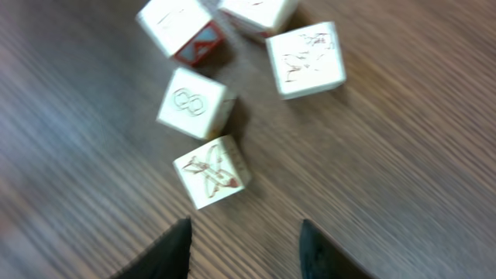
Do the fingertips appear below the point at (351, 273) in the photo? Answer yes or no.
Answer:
no
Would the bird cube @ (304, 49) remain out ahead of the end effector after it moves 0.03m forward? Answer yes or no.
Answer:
yes
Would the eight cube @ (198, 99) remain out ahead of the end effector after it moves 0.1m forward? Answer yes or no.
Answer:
no
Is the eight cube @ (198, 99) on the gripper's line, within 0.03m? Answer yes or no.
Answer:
no
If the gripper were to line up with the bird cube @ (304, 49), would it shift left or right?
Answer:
right
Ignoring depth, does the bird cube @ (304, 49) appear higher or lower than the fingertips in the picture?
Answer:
higher
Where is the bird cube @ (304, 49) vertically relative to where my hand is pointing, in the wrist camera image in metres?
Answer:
0.060 up
